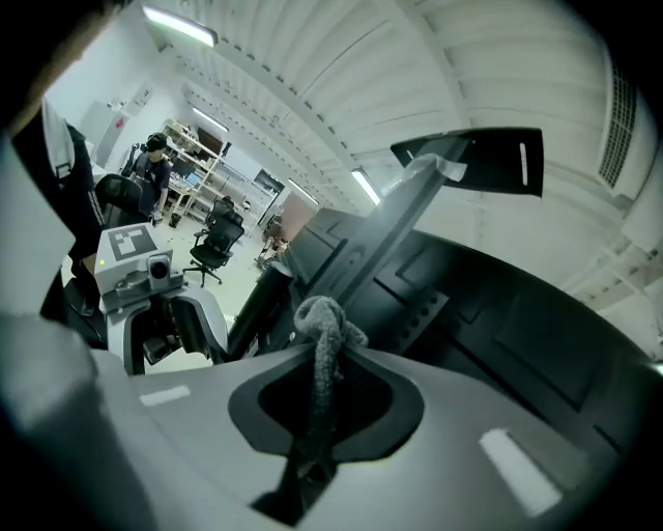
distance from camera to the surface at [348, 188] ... 3330 mm
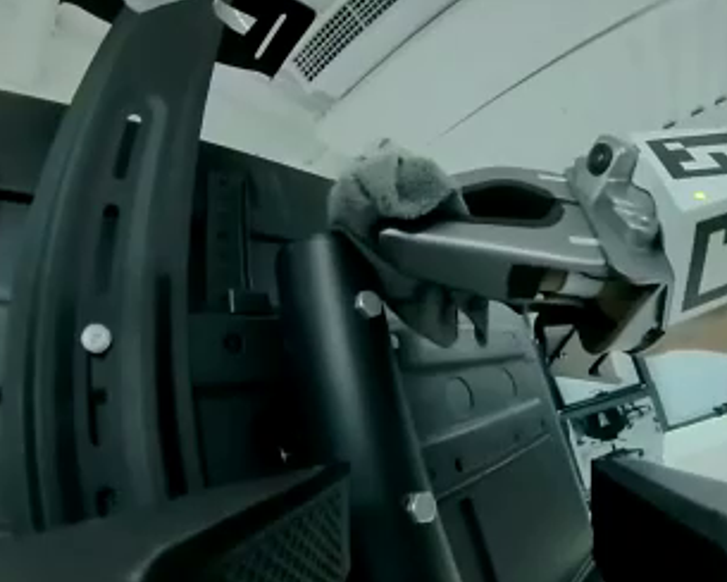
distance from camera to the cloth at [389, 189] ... 142 mm
